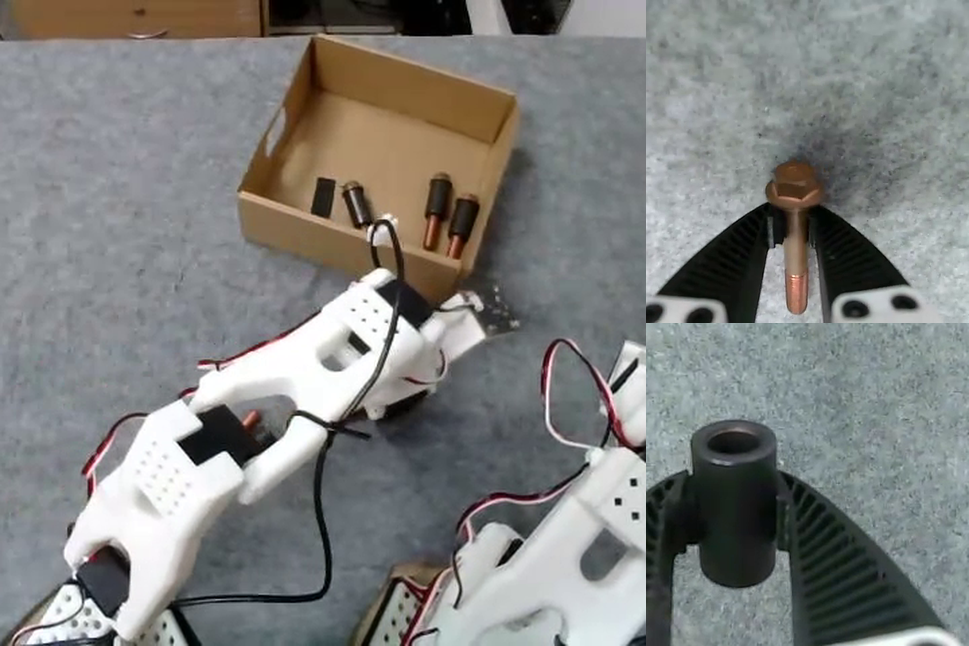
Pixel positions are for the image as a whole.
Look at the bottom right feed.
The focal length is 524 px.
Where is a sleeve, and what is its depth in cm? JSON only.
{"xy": [734, 529], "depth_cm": 12.6}
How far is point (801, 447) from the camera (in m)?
0.271
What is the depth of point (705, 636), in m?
0.238
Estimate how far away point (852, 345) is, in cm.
28.8
